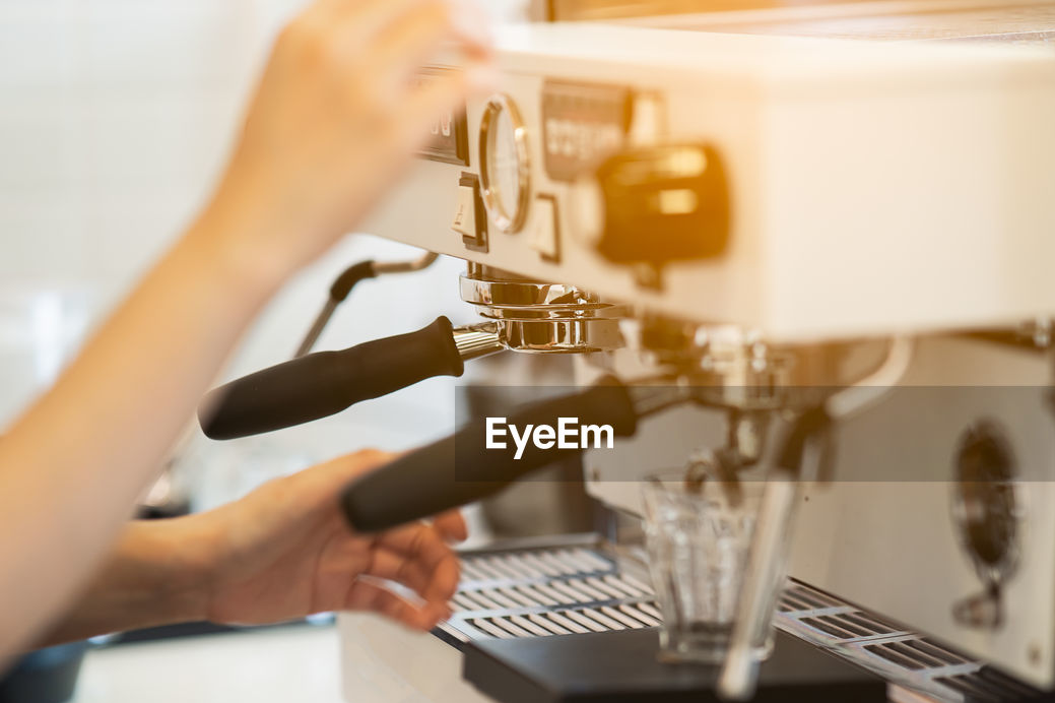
Which has the bigger maximum extent, the round gauge dial or the clear drinking glass?
The clear drinking glass.
